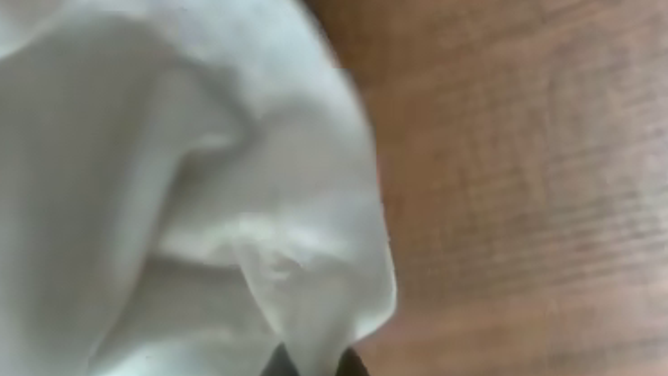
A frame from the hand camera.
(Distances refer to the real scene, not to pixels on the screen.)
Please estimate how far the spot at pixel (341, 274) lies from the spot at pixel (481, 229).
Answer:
about 24 mm
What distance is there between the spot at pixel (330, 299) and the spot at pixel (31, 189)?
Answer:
about 54 mm
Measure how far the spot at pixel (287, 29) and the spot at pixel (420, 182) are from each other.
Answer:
about 32 mm
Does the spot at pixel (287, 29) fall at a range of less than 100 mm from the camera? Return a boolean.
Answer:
true
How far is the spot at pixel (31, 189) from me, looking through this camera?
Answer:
about 97 mm
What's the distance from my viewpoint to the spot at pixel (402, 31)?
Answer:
about 82 mm
